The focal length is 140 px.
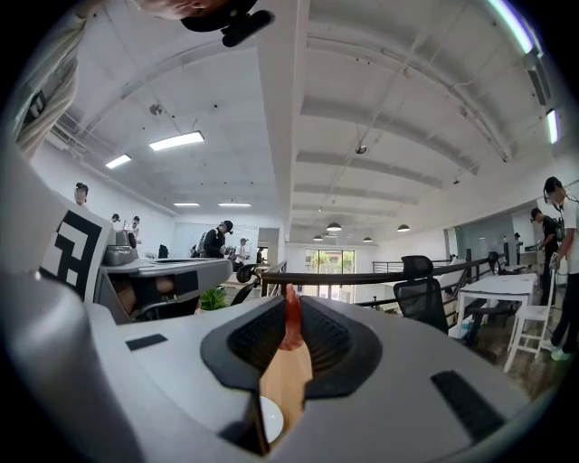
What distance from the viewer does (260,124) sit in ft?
7.727

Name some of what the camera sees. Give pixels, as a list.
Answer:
- black chair [421, 294]
- shrimp [291, 319]

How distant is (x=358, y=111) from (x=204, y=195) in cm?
643.2

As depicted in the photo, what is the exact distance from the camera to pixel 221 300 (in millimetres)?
595

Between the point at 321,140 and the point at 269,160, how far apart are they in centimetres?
150.8

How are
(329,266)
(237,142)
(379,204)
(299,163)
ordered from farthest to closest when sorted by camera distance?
(329,266), (379,204), (299,163), (237,142)

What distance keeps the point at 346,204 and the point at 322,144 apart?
10.636ft

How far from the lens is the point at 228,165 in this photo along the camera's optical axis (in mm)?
3666

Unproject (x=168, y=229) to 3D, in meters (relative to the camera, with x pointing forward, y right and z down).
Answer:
(5.159, -5.862, -0.088)

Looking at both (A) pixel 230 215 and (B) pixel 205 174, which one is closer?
(B) pixel 205 174

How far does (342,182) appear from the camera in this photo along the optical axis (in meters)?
4.243

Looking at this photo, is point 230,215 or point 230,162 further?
point 230,215

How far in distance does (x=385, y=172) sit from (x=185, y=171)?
20.906 ft

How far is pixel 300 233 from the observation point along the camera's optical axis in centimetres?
711.8

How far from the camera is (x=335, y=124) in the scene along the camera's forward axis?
7.443 feet

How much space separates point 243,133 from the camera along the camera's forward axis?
2.570m

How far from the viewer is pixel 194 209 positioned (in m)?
5.553

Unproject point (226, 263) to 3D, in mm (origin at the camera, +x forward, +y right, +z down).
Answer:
(152, -79, 39)
